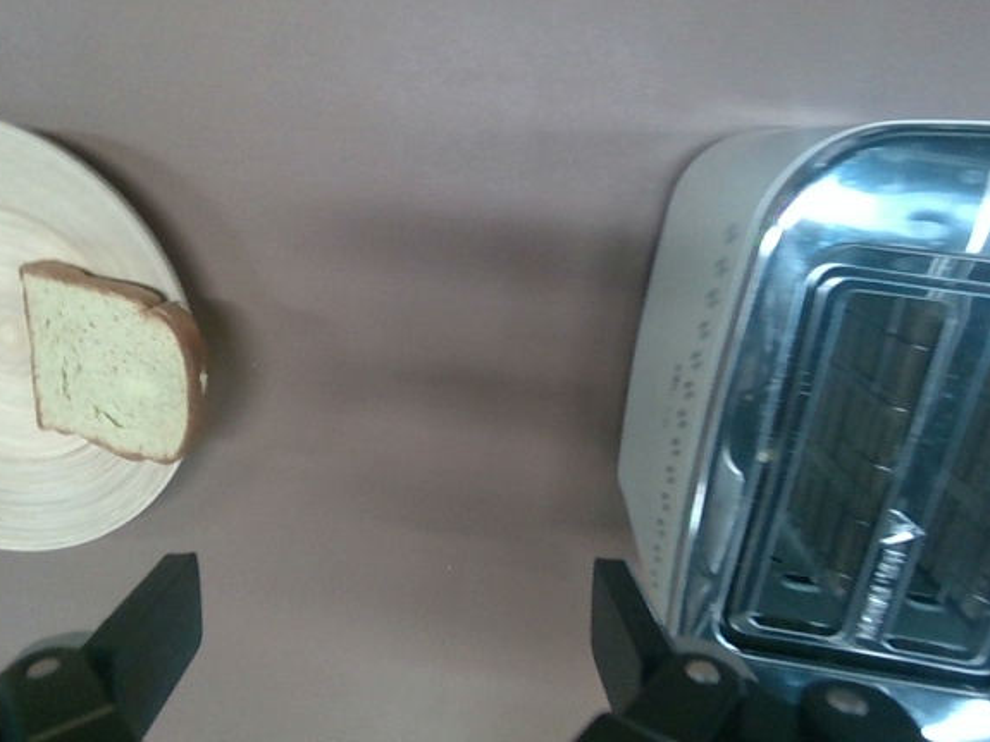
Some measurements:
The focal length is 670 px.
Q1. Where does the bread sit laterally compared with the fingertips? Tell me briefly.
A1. Probably 19.7 centimeters left.

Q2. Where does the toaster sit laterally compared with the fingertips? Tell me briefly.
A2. Probably 11.0 centimeters right.

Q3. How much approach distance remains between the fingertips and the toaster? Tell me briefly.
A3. Approx. 9.4 centimeters.

